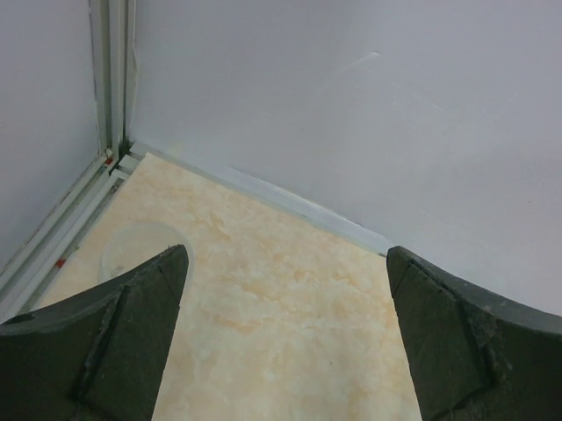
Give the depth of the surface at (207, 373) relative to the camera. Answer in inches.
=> 14.5 in
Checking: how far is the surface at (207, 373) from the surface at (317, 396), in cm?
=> 13.2 cm
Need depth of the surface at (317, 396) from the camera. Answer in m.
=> 0.398 m
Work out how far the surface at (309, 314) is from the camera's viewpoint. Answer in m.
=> 0.449 m
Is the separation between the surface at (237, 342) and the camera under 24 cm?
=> no
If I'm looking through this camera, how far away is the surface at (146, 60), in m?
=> 0.414 m
